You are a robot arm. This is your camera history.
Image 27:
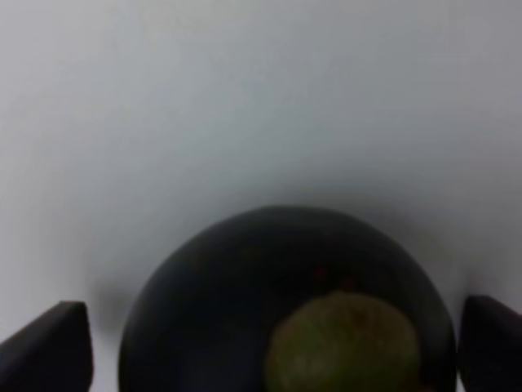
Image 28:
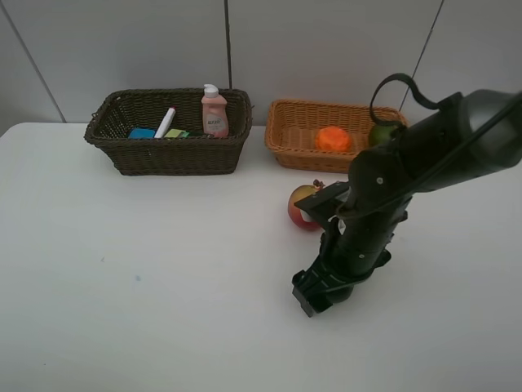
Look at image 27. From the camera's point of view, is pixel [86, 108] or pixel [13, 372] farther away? pixel [86, 108]
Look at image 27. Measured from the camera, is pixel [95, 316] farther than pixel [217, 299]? Yes
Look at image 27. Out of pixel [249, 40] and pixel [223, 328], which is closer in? pixel [223, 328]
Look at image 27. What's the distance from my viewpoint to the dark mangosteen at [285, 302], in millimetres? 89
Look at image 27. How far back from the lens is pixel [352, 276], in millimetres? 92
